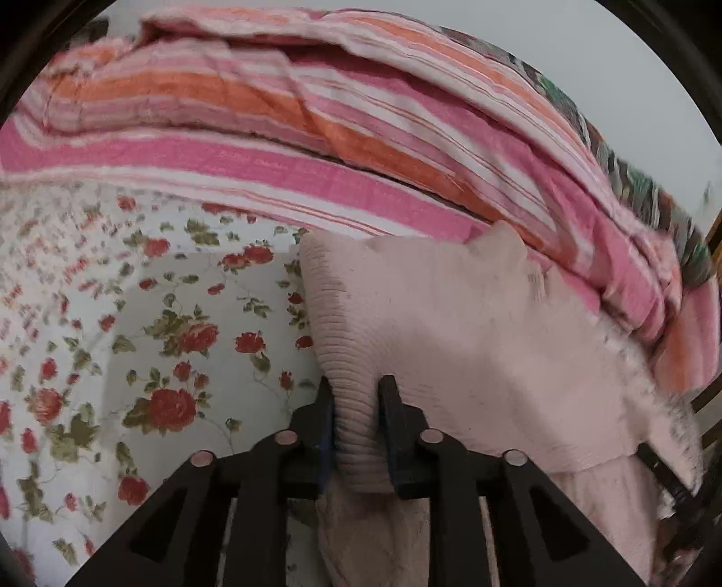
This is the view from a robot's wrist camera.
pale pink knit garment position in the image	(474,342)
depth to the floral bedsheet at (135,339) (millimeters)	102
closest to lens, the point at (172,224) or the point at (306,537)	point at (306,537)
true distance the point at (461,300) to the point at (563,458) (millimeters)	134
